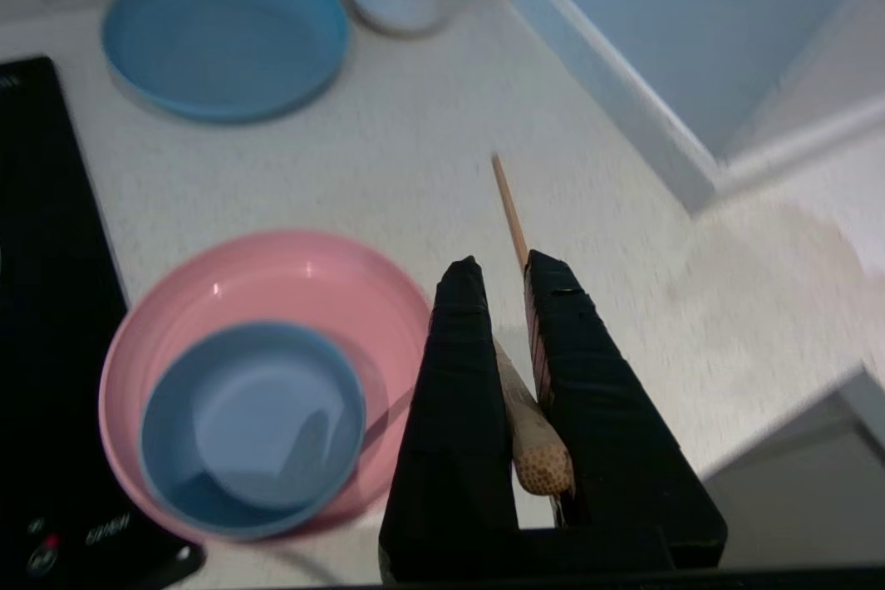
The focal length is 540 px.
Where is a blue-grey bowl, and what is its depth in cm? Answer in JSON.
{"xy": [253, 416], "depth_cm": 32.4}
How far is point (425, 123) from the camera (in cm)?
49.6
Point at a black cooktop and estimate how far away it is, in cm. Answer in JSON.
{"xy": [10, 323], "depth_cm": 35.3}
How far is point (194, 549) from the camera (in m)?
0.299
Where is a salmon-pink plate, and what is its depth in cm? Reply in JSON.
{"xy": [266, 267], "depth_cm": 38.7}
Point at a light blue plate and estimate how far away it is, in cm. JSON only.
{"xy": [225, 49], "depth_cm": 50.8}
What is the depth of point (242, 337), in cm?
31.7
